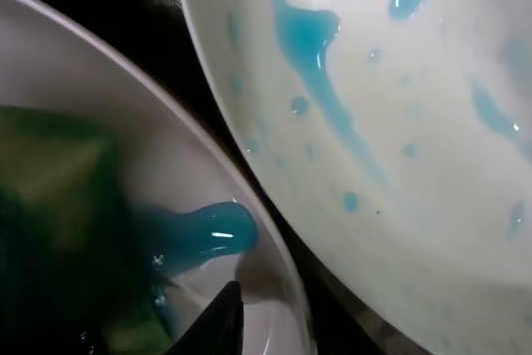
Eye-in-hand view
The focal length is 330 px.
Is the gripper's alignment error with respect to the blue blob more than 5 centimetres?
Nope.
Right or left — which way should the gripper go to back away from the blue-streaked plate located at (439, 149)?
Left.
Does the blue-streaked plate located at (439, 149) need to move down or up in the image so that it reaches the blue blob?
Down.
